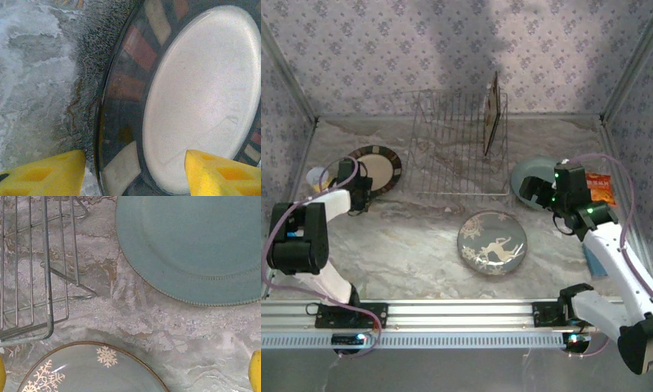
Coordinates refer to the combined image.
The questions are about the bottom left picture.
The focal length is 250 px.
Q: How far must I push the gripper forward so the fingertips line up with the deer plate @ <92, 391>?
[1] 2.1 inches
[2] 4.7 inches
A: 2
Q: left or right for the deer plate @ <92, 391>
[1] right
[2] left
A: 2
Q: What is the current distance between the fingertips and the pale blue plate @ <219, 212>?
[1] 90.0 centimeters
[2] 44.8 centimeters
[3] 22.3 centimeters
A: 3
